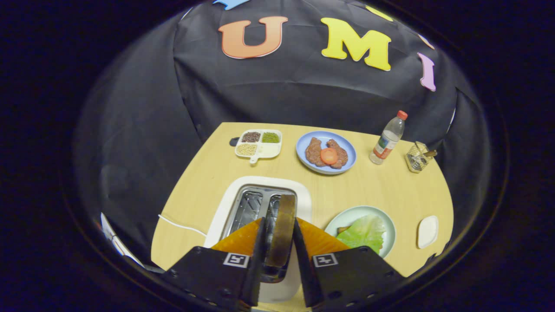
Question: is the white divided tray thinner than 300 mm across
Answer: Yes.

Question: What's the depth of the tomato slice in this frame, in mm?
Answer: 430

Question: Estimate the distance between the camera and the white divided tray. In mm, please.
Answer: 460

